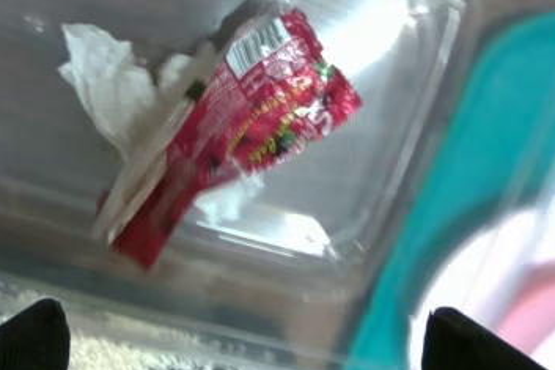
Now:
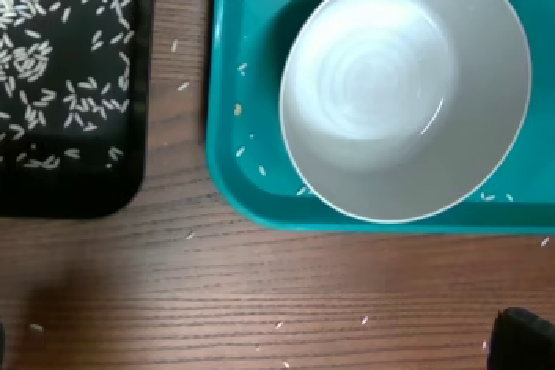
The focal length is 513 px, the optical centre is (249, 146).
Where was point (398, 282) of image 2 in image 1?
out of view
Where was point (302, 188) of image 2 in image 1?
out of view
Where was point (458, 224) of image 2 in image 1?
out of view
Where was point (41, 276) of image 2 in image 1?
out of view
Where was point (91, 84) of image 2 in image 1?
out of view
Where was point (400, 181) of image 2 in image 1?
out of view
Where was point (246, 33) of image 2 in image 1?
out of view
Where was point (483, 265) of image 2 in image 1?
out of view
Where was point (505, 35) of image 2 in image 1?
out of view
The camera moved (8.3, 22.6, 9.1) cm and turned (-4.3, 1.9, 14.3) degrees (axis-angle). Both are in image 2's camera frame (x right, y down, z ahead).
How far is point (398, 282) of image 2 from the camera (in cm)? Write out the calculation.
In image 1: out of view, so can't triangulate
Depth: about 31.4 cm
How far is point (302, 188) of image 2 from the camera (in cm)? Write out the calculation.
In image 1: out of view, so can't triangulate
Depth: about 28.2 cm
